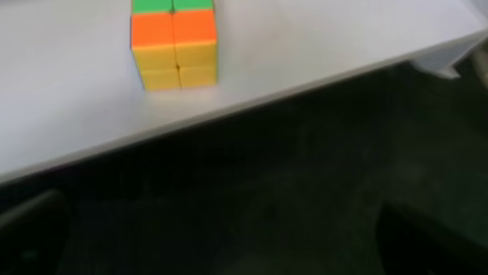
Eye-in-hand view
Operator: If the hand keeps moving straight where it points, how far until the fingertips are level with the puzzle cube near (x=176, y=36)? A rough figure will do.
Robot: 11 centimetres
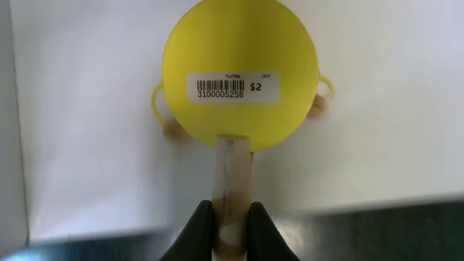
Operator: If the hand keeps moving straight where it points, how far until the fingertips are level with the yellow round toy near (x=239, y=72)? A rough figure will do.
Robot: 1 centimetre
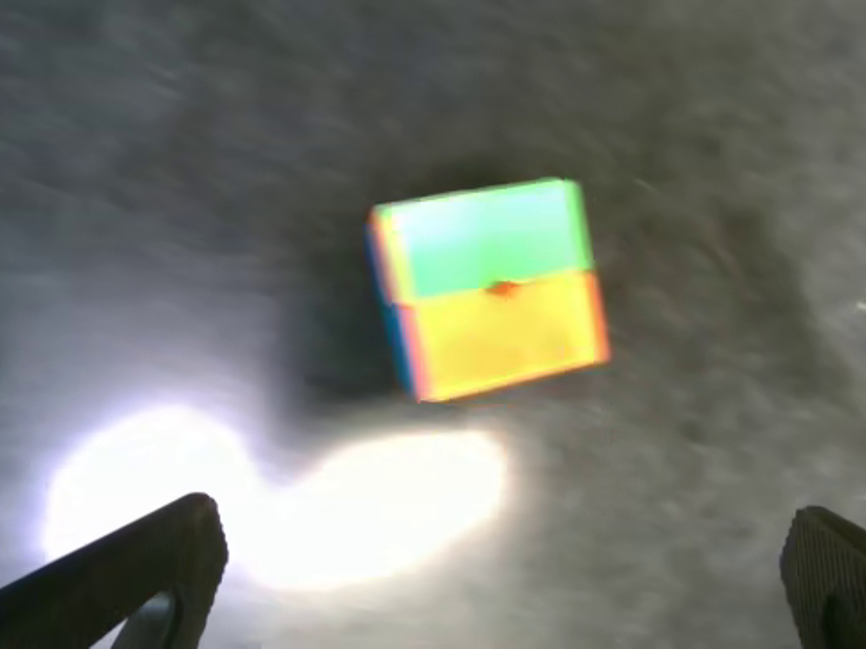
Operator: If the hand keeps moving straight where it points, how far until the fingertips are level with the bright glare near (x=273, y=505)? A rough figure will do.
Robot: 7 centimetres
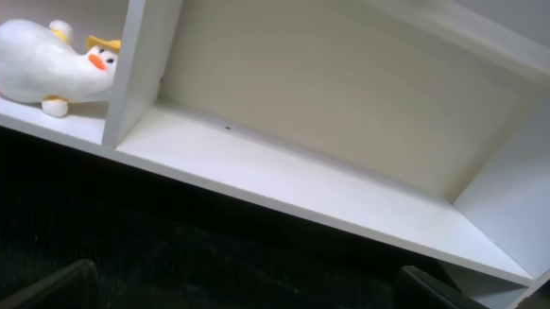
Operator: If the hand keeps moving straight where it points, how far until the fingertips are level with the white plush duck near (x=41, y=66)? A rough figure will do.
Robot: 23 centimetres
